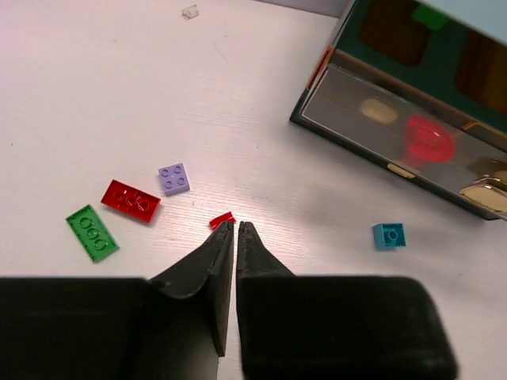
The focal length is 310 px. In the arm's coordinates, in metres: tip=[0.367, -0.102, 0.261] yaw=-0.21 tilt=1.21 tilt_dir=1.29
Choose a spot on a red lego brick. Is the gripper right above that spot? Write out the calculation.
Red lego brick: pixel (120, 197)
Where the gripper would land: (208, 268)
Offset right in the image ~ -0.113 m
Offset up in the image ~ 0.082 m
Image right, in the arm's axes = (cos(yaw), sin(yaw)) = (cos(-0.21), sin(-0.21)) = (0.978, -0.208)
Image up, in the arm's axes = (-sin(yaw), cos(yaw)) = (0.208, 0.978)
Move = offset right * image right + offset up * image up = -0.113 * (0.978, -0.208) + 0.082 * (0.208, 0.978) = (-0.093, 0.104) m
Target = tip + move = (0.367, -0.102) + (-0.093, 0.104) = (0.274, 0.002) m
Length of the move = sqrt((-0.093)**2 + 0.104**2) = 0.140 m
Lined up (within 0.02 m)? 0.140 >= 0.02, so no
